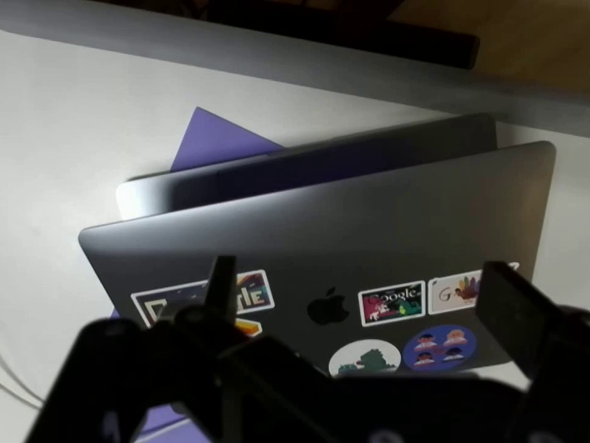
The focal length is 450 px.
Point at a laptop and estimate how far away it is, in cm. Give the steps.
Location: (392, 148)
Edge pixels: (117, 200), (495, 128)
Apparent size = √((495 − 117)² + (200 − 128)²) = 385 px
Physical size ≈ 30.9 cm
Distance = focal length × physical size ÷ apparent size = 450 × 30.9 ÷ 385 = 36.1 cm
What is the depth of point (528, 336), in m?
0.130
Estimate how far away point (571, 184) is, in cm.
36.8
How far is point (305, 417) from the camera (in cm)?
7.6
